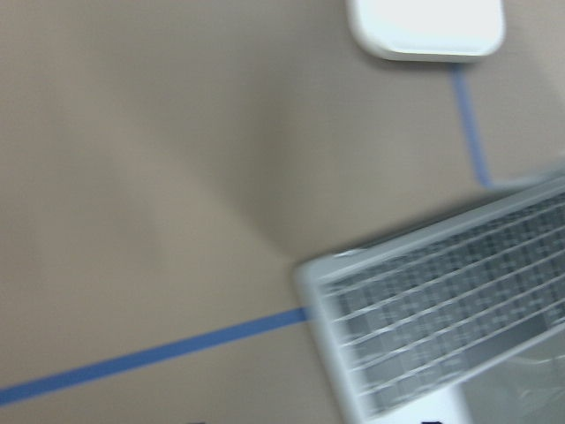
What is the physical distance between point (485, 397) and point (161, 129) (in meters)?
0.314

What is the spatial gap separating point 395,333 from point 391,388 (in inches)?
1.57

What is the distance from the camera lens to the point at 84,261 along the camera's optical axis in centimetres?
25.8

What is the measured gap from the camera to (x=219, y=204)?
0.280 m

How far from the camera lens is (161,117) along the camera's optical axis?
27.2 centimetres

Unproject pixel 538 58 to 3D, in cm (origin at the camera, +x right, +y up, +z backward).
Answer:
(22.0, 13.3, -35.1)

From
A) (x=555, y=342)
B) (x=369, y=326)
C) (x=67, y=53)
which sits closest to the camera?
(x=67, y=53)

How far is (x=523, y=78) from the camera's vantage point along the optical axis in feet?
1.136

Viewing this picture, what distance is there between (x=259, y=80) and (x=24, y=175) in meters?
0.163

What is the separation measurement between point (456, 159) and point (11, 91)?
316 mm

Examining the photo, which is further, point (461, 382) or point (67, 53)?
point (461, 382)

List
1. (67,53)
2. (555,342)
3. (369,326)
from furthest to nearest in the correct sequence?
(555,342)
(369,326)
(67,53)

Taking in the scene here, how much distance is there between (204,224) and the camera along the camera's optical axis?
0.277 m

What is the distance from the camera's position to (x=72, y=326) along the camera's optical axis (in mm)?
255

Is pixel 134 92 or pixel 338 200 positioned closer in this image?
pixel 134 92

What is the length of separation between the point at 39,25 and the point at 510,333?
0.402 metres

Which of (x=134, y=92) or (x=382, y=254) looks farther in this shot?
(x=382, y=254)

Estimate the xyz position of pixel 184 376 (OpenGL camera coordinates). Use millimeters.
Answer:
(-65, -108, -272)

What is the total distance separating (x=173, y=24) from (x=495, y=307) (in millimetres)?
318

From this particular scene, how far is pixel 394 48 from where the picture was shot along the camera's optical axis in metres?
0.307

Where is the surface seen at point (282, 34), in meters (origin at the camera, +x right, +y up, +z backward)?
(0.000, 0.129, -0.295)

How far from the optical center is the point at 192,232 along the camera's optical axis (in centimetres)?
27.5

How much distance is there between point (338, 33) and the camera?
306mm
